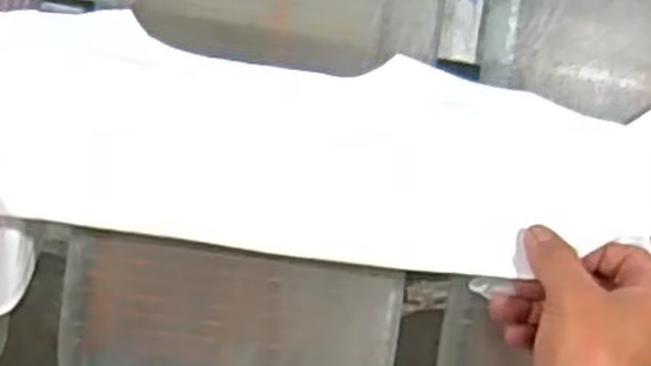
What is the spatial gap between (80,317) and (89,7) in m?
0.178

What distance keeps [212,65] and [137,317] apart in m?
0.153

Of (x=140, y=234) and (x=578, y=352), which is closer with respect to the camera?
(x=578, y=352)

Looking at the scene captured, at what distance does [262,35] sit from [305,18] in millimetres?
27

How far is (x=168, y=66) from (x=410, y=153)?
0.489 ft

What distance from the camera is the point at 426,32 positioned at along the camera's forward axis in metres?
0.548

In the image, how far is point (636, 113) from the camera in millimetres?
563

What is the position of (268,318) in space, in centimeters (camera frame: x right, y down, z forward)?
(-3.4, 8.0, 54.2)

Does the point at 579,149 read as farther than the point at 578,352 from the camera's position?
Yes

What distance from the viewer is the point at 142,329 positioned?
1.730 ft

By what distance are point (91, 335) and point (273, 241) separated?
119mm

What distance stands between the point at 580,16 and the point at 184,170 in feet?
0.825

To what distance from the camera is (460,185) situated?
54.3cm

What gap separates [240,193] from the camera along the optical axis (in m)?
0.537

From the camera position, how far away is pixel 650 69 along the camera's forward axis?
22.23 inches

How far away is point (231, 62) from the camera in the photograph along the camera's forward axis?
54.1 centimetres

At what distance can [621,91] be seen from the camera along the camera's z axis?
56.1 centimetres

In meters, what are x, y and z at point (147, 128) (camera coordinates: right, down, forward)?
(-0.102, -0.031, 0.527)

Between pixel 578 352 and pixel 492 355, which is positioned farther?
pixel 492 355

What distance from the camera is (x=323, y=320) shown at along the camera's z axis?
1.809 ft

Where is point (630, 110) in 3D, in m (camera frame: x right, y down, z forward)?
(0.182, -0.043, 0.562)
